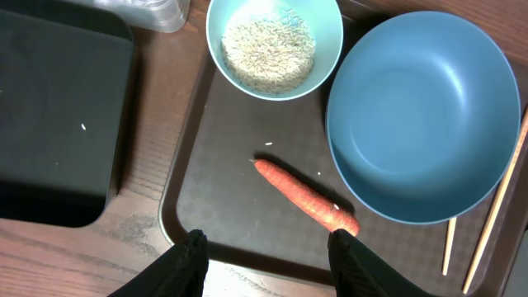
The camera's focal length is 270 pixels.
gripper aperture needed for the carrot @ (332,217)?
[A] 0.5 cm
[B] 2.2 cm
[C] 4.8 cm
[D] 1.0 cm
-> B
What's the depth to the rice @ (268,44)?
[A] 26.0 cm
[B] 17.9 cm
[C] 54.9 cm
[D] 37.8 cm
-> A
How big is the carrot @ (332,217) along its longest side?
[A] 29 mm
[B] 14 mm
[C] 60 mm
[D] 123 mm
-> D
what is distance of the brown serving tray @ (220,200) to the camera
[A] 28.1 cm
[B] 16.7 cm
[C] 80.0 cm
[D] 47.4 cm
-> A
